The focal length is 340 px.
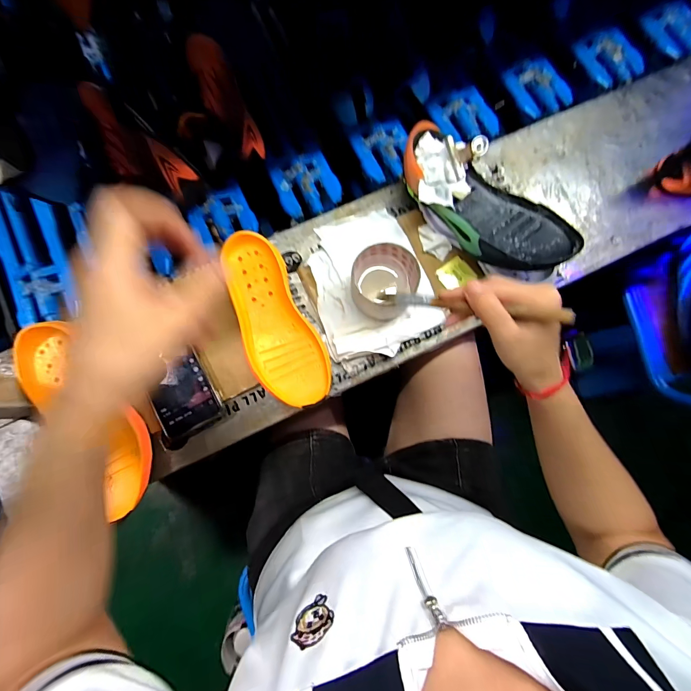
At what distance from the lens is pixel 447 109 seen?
1.837ft

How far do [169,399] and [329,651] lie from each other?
0.33 meters

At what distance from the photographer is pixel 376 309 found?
449 millimetres

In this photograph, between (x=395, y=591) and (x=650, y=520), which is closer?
(x=395, y=591)

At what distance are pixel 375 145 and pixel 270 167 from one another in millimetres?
169

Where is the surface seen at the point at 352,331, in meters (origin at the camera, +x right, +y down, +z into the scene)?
(0.010, -0.019, 0.446)

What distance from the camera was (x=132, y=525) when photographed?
1022 mm

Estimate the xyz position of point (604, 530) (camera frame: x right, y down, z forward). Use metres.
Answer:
(0.256, 0.183, 0.338)

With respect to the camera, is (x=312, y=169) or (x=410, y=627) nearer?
(x=410, y=627)

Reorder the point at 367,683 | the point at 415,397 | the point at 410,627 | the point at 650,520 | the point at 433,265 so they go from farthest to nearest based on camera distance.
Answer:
the point at 415,397 → the point at 433,265 → the point at 650,520 → the point at 410,627 → the point at 367,683

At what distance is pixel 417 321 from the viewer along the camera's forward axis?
450 millimetres

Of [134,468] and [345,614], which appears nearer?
[345,614]

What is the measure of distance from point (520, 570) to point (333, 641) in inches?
5.43

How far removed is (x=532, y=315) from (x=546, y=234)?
20.2cm

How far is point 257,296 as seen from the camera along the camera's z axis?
43.8 centimetres

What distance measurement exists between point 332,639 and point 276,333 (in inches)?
12.24

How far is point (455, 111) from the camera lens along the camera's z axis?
55.4 centimetres

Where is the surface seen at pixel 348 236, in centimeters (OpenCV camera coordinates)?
(0.4, -15.0, 47.2)

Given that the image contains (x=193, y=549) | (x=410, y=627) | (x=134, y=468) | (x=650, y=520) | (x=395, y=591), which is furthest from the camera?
(x=193, y=549)

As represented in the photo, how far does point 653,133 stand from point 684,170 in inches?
3.90

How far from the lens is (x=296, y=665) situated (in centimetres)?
20.1

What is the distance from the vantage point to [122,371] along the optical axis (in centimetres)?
19.6

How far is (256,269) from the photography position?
441mm
